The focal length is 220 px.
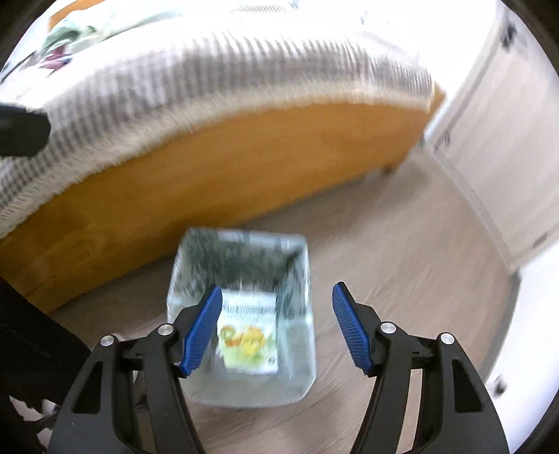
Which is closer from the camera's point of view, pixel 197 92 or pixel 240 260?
pixel 197 92

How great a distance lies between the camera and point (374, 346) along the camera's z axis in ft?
0.22

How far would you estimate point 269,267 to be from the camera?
0.43 m

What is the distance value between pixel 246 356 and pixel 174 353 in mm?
388

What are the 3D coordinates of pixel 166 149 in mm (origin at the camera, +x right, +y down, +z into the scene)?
(-134, -99, 219)

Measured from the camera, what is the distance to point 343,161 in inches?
19.51

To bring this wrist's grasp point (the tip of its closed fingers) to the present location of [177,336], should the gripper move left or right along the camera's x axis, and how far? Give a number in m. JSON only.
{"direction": "left", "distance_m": 0.040}

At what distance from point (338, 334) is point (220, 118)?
501 mm

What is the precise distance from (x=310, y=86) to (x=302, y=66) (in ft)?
0.11

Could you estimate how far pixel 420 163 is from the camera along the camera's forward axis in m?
0.86

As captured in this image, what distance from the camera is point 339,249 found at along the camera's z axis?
1.886 feet

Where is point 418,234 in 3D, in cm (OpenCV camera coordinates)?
(49.0, 0.6, 64.3)

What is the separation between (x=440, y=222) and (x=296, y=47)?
0.82 metres

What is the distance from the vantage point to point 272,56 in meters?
0.19

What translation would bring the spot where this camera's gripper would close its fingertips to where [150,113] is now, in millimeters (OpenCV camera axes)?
(-132, -157, 37)

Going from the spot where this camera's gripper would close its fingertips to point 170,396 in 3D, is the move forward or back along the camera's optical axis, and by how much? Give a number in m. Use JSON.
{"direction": "back", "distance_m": 0.088}

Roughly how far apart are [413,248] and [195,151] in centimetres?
67.7

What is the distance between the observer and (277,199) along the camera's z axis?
1.650ft

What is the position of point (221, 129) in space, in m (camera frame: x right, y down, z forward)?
(-0.072, -0.129, 0.241)

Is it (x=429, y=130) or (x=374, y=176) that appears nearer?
(x=374, y=176)

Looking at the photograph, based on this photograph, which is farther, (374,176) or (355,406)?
(374,176)

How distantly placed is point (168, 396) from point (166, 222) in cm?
35.5

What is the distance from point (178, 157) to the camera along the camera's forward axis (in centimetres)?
24.2

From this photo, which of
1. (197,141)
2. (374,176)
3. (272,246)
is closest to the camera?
(197,141)

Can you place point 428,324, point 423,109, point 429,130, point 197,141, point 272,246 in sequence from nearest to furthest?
point 197,141 → point 272,246 → point 423,109 → point 428,324 → point 429,130

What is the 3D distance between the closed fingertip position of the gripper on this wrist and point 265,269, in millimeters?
320

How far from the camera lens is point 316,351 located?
1.450 ft
